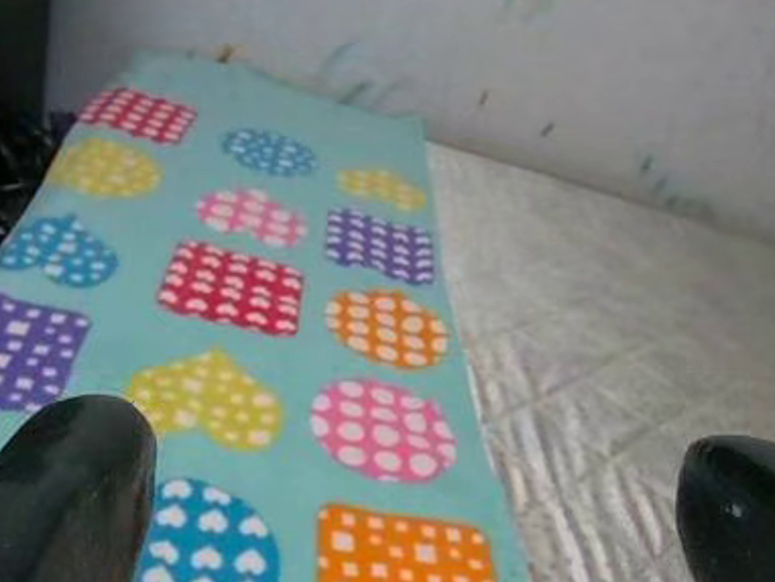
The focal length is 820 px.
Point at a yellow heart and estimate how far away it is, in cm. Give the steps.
Location: (204, 391)
Endpoints: (130, 381), (282, 410)
Apparent span = √((282 - 130)² + (410 - 381)²) = 155 px
True span ≈ 12.2 cm
Depth = focal length · true span / apparent span = 820 · 12.2 / 155 = 64.5 cm
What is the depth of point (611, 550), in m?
0.66
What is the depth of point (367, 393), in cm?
72.3
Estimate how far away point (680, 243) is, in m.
1.27
